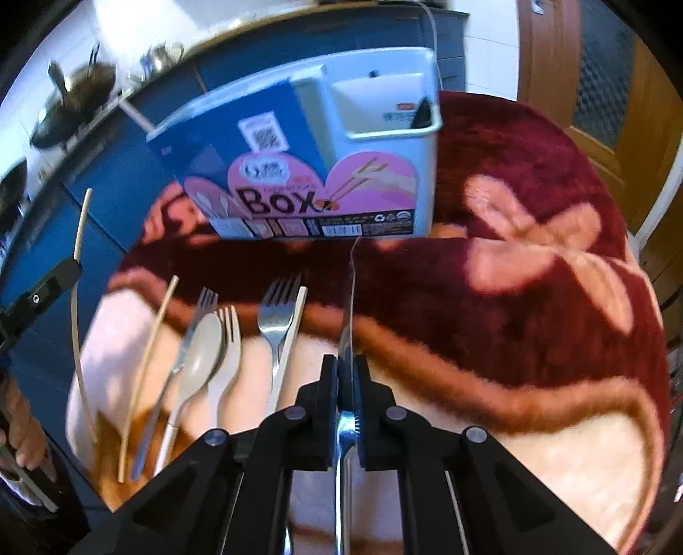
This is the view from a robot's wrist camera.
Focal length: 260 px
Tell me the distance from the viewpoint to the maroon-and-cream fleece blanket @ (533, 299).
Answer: roughly 0.123 metres
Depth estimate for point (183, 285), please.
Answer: roughly 0.189 metres
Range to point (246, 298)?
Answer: roughly 0.168 metres
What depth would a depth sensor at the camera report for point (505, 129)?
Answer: roughly 0.216 metres
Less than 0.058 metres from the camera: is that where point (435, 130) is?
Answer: no
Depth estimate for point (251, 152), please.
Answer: roughly 0.117 metres
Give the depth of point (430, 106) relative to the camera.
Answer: roughly 0.112 metres
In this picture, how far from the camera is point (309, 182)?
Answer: roughly 0.134 metres
